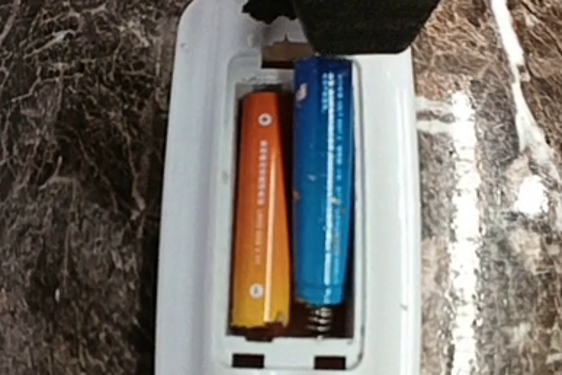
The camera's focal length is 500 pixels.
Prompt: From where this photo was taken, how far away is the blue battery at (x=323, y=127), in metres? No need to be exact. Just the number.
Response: 0.08

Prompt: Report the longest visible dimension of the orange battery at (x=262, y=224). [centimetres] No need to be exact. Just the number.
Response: 4

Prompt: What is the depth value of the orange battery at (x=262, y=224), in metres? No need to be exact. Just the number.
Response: 0.08

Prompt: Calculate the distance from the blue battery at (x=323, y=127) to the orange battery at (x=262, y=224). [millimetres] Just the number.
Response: 20

